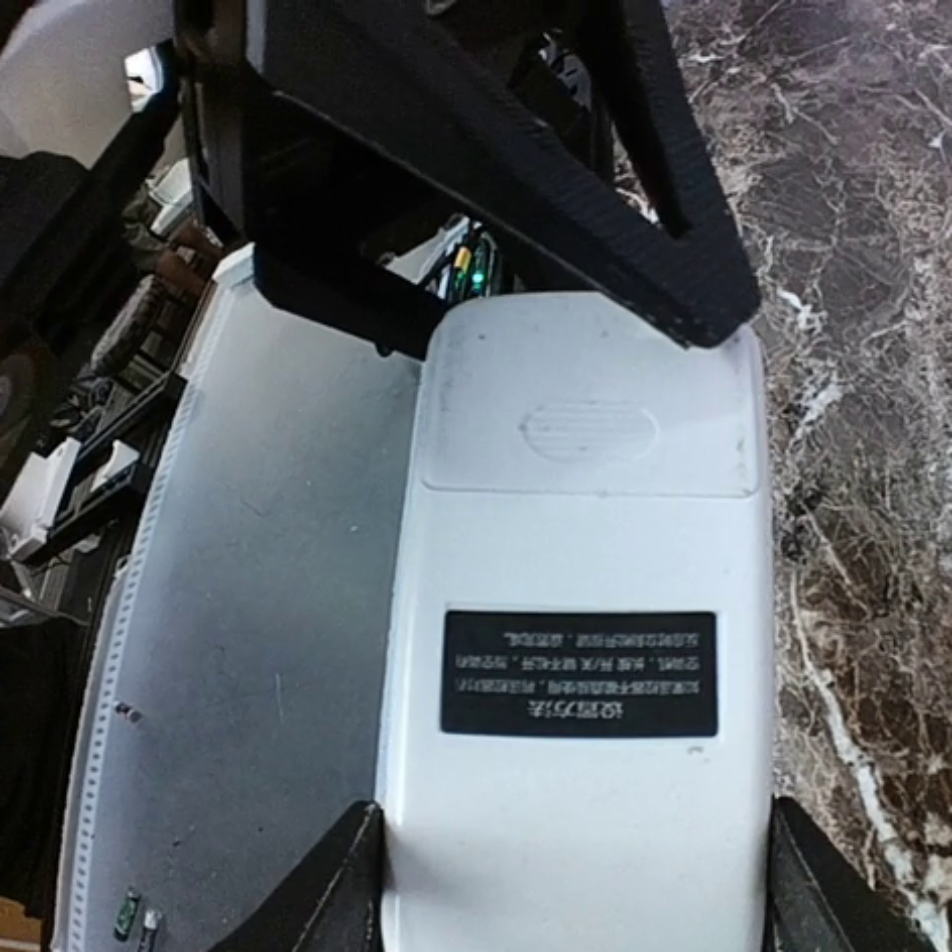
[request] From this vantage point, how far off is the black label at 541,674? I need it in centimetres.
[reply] 9.0 cm
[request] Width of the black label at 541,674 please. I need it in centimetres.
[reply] 1.7 cm
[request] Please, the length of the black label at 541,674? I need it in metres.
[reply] 0.036 m
